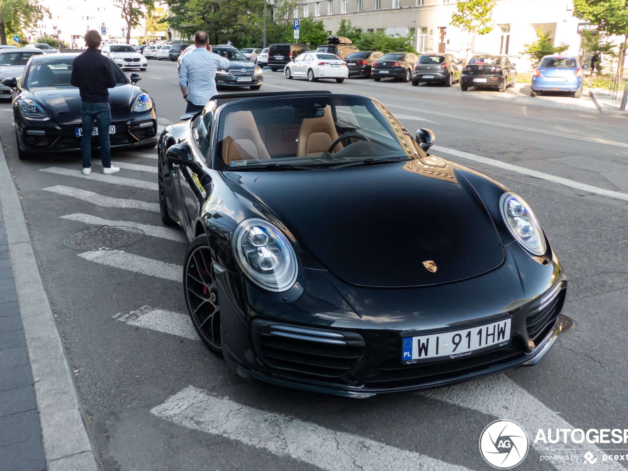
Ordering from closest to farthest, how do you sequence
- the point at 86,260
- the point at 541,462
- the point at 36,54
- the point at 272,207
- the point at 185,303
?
1. the point at 541,462
2. the point at 272,207
3. the point at 185,303
4. the point at 86,260
5. the point at 36,54

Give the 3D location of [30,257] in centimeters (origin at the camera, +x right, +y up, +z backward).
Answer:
(-231, -18, -483)

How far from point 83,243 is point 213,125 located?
6.83 feet

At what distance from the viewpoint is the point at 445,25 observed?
44.6 m

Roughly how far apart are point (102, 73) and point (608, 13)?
21841 millimetres

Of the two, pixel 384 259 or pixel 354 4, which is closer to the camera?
pixel 384 259

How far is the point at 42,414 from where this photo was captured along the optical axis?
2.74 meters

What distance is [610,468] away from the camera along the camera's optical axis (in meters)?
2.50

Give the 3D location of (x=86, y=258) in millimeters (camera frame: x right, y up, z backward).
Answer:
(-1919, -196, -5001)

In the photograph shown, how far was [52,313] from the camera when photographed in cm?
384

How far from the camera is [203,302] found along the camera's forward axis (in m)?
3.42

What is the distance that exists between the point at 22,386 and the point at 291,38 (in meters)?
53.4

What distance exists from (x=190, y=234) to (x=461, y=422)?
219 cm

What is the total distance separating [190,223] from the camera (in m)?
4.04

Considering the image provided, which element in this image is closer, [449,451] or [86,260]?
[449,451]

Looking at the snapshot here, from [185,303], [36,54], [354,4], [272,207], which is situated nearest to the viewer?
[272,207]

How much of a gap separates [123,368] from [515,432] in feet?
6.73

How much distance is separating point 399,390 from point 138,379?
4.74ft

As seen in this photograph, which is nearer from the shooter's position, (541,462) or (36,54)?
(541,462)

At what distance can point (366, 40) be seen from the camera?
149 ft

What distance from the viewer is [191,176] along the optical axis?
4074mm

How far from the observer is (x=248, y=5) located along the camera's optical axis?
56490mm

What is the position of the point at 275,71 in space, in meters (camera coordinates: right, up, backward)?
(-2.53, 10.75, -39.26)
